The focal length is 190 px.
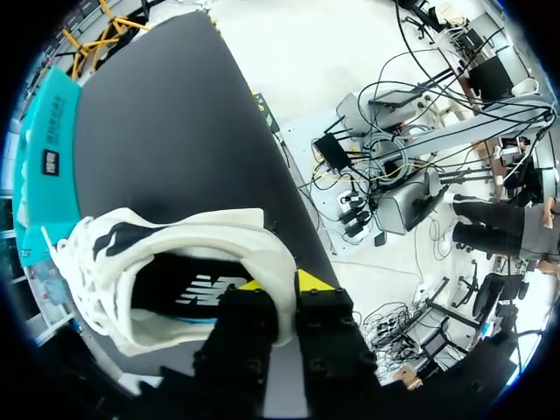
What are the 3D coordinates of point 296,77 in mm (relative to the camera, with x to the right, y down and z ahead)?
(82, -873, 1032)

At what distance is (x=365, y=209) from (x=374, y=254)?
39.8cm

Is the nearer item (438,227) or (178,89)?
(178,89)

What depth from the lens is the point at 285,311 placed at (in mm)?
84

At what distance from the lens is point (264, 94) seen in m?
1.00

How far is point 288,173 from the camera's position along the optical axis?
25.2cm

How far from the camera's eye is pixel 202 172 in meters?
0.23

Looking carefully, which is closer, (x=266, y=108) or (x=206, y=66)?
(x=206, y=66)

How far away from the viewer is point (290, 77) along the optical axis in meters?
1.03

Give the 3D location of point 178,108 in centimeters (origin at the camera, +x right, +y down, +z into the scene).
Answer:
(-16.4, -15.2, 22.5)

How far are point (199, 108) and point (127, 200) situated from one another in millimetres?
185

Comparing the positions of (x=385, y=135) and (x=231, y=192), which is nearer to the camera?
(x=231, y=192)

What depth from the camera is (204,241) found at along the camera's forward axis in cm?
9.7

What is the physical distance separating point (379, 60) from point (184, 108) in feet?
6.20

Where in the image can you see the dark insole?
(176, 284)

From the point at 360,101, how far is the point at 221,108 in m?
0.75

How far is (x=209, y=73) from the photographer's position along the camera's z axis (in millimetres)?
230

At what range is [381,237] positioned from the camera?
1.08 metres

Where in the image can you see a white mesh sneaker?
(176, 232)
